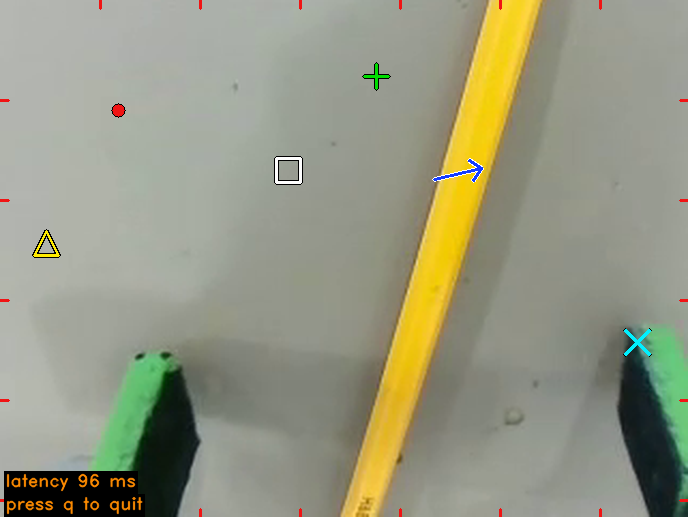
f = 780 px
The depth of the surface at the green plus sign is 12 cm.
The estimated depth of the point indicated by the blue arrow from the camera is 13 cm.
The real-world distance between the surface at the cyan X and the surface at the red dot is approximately 10 cm.
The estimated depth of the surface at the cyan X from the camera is 13 cm.
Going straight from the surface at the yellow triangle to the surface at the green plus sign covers 7 cm.
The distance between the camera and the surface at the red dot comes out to 13 cm.
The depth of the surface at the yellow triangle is 14 cm.
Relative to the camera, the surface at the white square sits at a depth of 13 cm.
